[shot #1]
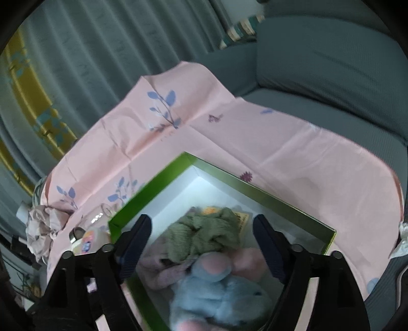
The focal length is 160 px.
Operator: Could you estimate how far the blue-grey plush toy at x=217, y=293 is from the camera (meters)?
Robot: Roughly 0.111 meters from the viewpoint.
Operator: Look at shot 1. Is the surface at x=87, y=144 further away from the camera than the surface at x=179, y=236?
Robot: yes
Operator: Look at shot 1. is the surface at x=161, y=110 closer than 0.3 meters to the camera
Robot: no
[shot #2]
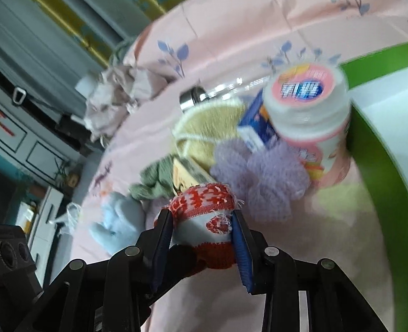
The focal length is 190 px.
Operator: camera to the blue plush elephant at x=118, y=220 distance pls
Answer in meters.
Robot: About 0.239 meters from the camera.
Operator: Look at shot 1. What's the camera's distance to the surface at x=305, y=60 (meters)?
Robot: Approximately 0.328 meters.
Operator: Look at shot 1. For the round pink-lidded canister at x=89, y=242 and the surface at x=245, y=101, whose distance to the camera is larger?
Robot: It would be the surface at x=245, y=101.
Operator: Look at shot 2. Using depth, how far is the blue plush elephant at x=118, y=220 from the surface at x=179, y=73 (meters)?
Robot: About 0.516 meters apart.
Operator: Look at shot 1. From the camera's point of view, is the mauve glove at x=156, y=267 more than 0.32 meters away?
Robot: no
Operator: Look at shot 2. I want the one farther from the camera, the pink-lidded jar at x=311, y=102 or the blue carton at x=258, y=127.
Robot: The blue carton is more distant.
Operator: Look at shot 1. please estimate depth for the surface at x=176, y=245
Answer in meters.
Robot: It's about 0.161 meters away.
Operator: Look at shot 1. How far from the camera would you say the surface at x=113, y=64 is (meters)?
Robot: Somewhere near 0.684 meters.
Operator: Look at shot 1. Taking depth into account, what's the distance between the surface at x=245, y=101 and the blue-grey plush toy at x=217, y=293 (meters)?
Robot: My estimate is 0.572 meters.
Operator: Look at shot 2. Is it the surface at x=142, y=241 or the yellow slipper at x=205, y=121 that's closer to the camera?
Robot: That's the surface at x=142, y=241.
